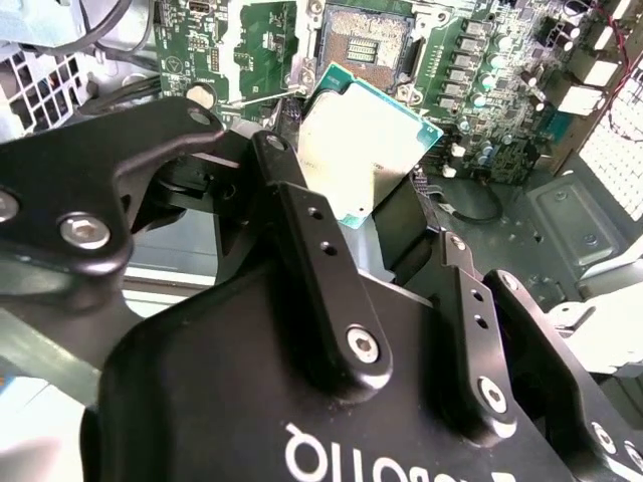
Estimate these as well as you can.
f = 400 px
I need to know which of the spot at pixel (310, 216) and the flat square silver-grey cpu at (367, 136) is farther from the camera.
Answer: In terms of distance to the camera, between the spot at pixel (310, 216) and the flat square silver-grey cpu at (367, 136) the larger belongs to the flat square silver-grey cpu at (367, 136).
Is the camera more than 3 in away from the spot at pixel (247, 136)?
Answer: Yes.
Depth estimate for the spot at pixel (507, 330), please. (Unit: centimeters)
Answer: The z-distance from the camera to the spot at pixel (507, 330) is 11.6 cm.
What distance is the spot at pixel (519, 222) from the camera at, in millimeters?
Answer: The camera sees the spot at pixel (519, 222) at a depth of 296 mm.
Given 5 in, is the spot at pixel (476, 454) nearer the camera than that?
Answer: Yes.
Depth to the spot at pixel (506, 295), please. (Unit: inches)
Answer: The z-distance from the camera to the spot at pixel (506, 295) is 4.7 in.
